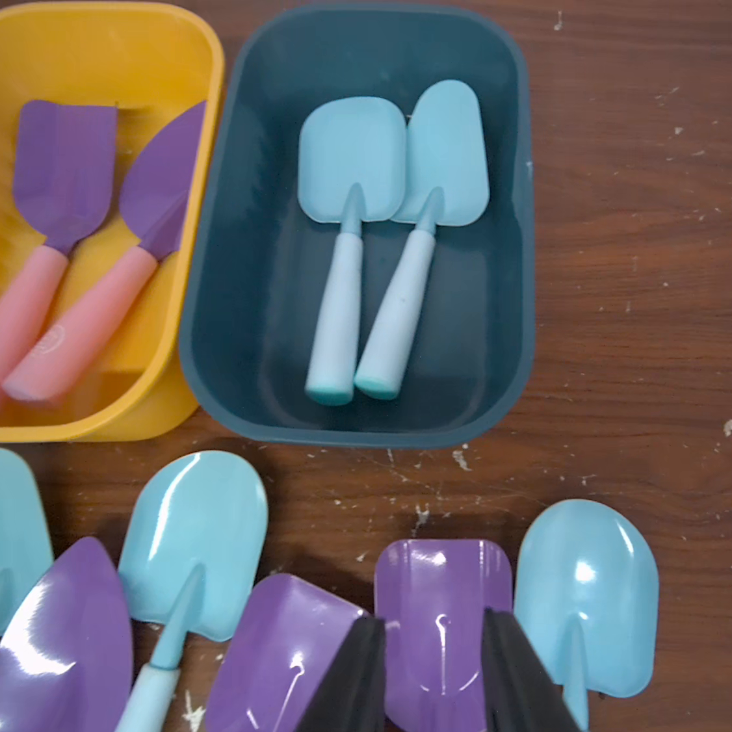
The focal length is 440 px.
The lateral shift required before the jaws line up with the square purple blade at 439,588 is 7mm to the right.
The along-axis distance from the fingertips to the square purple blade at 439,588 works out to 99mm.
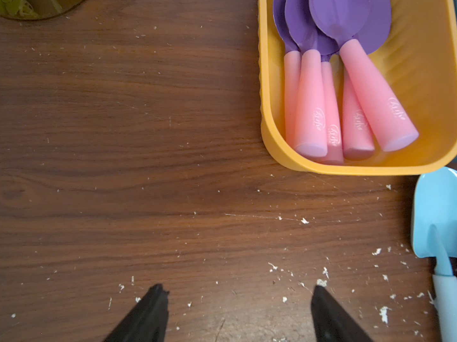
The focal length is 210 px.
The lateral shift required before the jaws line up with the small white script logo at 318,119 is 66mm to the right.
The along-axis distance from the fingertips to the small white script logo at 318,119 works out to 103mm.
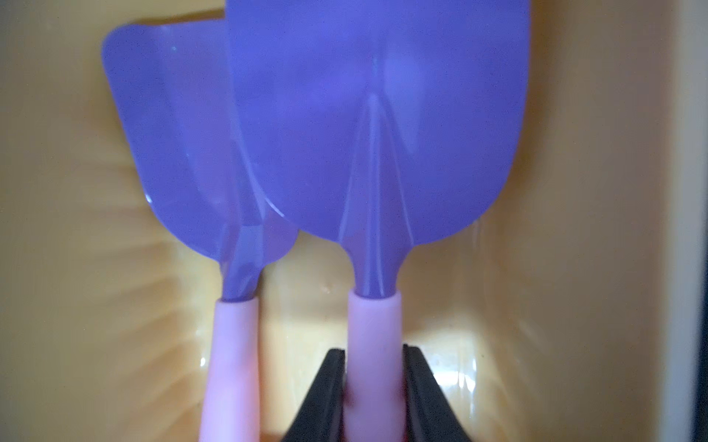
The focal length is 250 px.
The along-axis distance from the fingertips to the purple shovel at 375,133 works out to 16mm.
